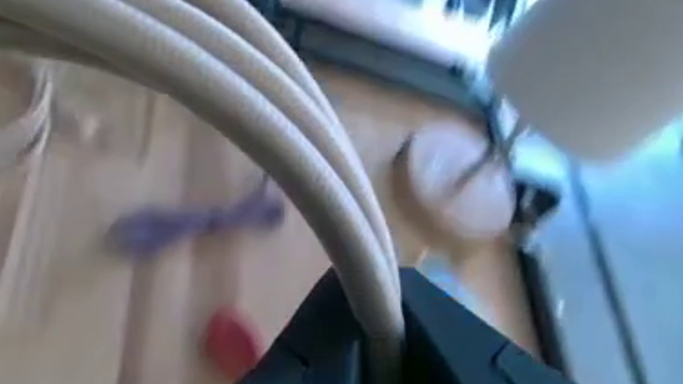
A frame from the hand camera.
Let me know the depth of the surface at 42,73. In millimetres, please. around 496mm
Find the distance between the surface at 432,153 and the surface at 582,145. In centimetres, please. around 18.6cm
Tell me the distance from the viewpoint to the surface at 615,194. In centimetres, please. around 242.7cm
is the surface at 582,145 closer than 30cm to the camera nope
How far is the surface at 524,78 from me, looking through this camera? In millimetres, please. around 481mm
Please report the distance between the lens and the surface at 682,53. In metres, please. around 0.409m
